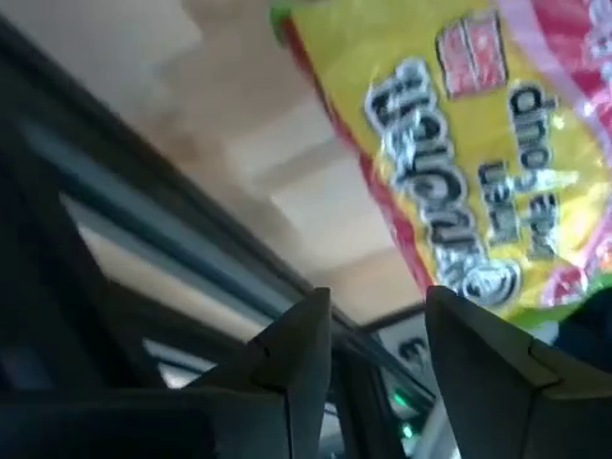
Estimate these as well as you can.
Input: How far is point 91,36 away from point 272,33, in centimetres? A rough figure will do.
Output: 4 cm
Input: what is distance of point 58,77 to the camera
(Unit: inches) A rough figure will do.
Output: 4 in
